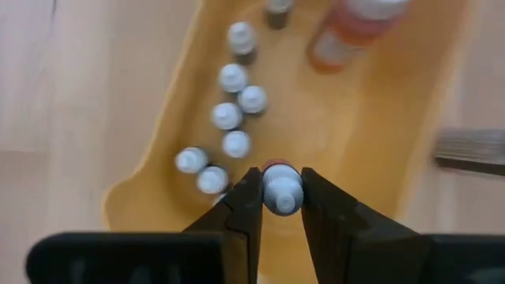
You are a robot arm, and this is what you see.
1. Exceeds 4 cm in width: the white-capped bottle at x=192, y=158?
no
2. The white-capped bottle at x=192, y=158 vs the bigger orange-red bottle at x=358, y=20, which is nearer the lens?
That would be the bigger orange-red bottle.
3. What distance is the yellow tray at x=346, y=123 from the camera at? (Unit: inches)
Roughly 7.9 in from the viewpoint.
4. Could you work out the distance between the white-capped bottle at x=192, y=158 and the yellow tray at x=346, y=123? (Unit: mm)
Looks like 121 mm.
